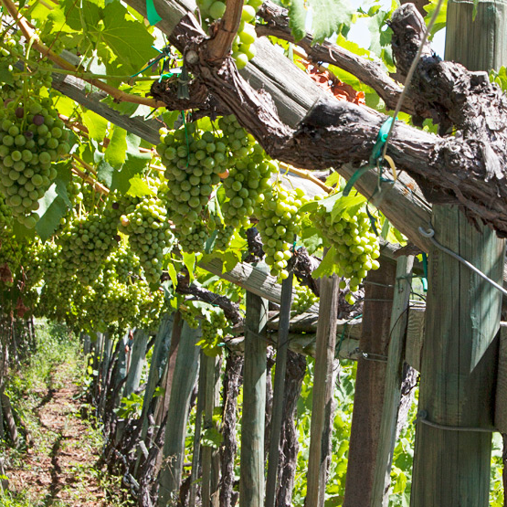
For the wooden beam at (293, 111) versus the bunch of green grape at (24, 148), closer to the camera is the wooden beam.
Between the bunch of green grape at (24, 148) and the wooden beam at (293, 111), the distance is 19.4 inches.
